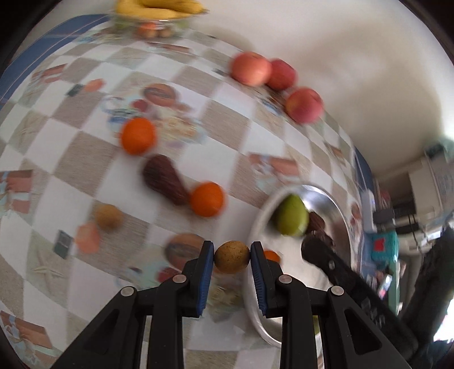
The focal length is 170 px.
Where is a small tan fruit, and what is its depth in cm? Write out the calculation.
Pixel: (232, 257)
Edges: (232, 240), (232, 274)
Size in pixels = 274 − 240 = 34 px
Real size ≈ 2.4 cm
Distance from the camera = focal length × real size ÷ size in pixels = 170 × 2.4 ÷ 34 = 12.0 cm
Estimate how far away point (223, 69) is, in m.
0.258
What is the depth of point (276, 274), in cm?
8.4
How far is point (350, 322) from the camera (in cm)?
4.5
